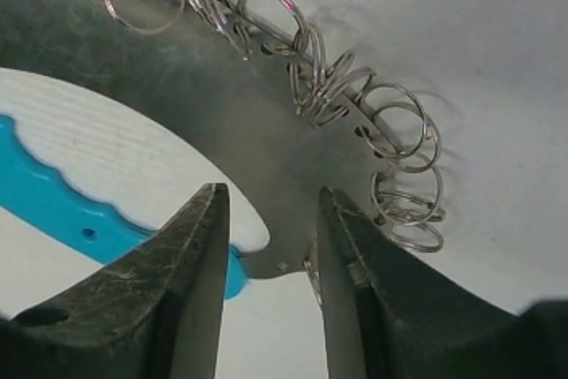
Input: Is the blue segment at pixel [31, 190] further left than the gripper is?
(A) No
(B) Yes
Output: (B) Yes
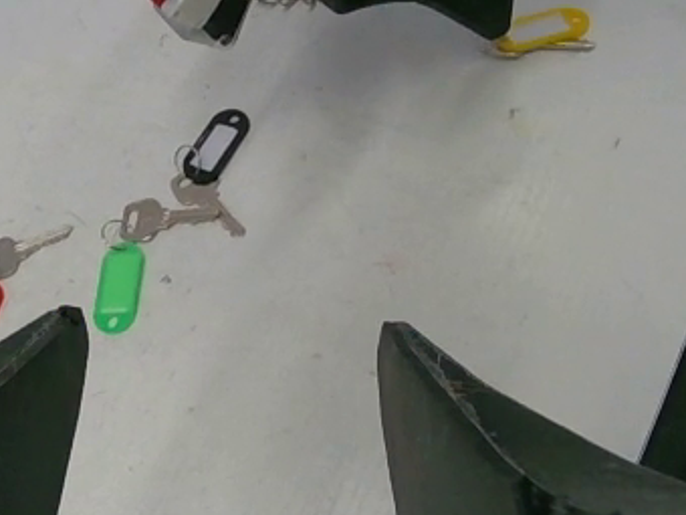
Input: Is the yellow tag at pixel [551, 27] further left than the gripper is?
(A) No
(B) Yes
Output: (A) No
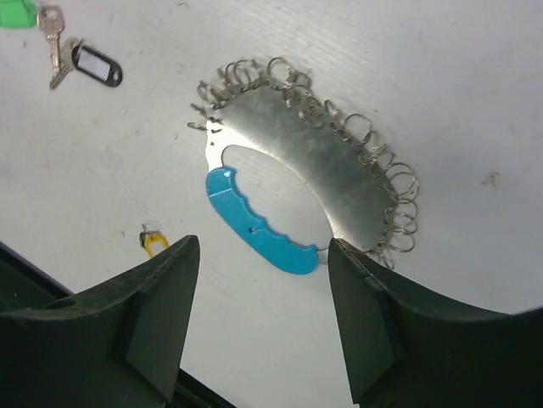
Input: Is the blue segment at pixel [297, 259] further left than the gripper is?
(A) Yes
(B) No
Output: (B) No
